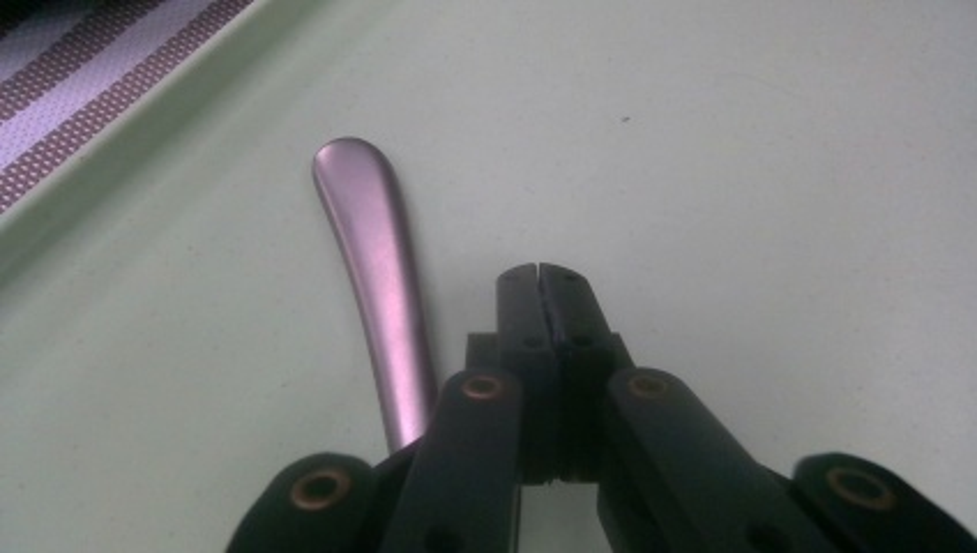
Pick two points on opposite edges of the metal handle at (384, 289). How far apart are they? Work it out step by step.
Actual size ~ 1.5 cm
Edge pixels: (356, 297), (418, 280)
Size in pixels = sqrt((418 - 356)**2 + (297 - 280)**2) = 64 px
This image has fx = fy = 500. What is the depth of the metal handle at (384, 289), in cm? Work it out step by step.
Depth = focal length * actual size / size in pixels = 500 * 1.5 / 64 = 11.7 cm
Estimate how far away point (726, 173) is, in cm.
13.3
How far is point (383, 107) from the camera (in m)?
0.131
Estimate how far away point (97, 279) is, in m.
0.111
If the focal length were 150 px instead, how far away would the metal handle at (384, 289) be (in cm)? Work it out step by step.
Depth = focal length * actual size / size in pixels = 150 * 1.5 / 64 = 3.5 cm
